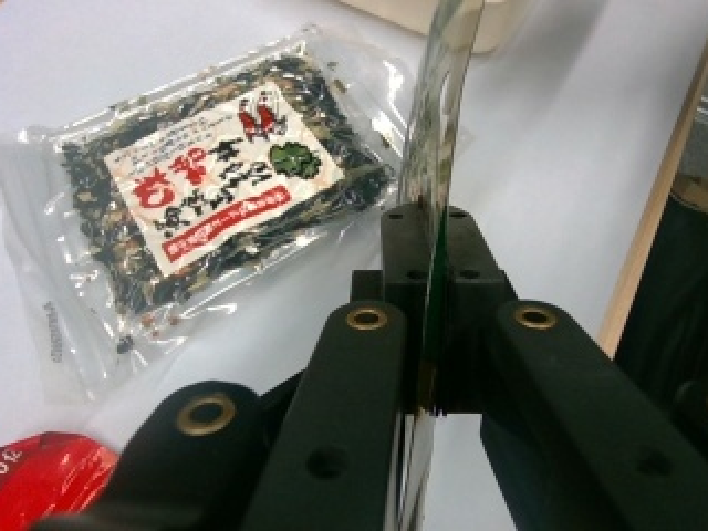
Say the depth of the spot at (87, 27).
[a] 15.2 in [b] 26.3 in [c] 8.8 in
a
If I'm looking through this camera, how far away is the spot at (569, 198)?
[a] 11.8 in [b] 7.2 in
a
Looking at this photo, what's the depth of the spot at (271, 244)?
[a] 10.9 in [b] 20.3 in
a
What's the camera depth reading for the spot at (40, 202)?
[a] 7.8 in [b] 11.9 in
b
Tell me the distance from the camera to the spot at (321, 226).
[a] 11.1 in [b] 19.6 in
a
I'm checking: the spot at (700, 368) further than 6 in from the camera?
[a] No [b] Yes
b
